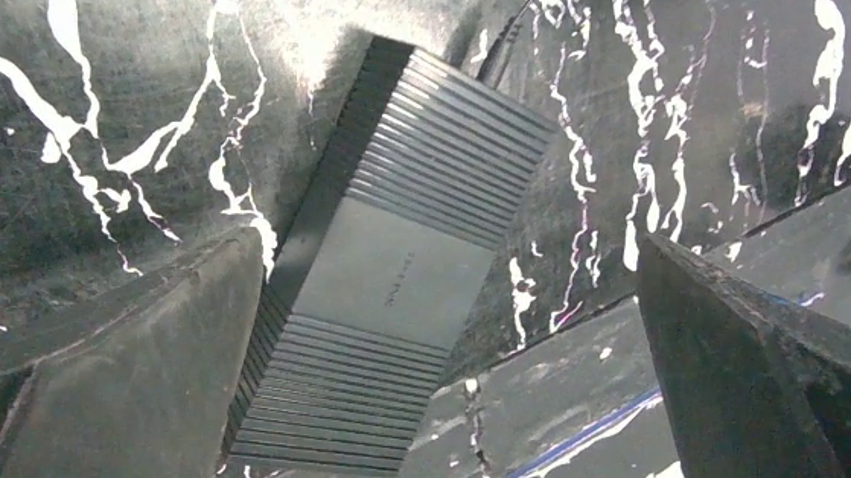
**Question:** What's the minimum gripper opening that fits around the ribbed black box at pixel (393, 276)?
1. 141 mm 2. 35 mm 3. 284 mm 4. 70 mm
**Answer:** 4. 70 mm

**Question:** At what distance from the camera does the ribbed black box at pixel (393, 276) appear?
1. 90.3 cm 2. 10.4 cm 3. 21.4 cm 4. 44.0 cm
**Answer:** 3. 21.4 cm

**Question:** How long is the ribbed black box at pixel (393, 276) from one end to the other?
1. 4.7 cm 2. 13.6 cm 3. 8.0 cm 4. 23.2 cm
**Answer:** 2. 13.6 cm

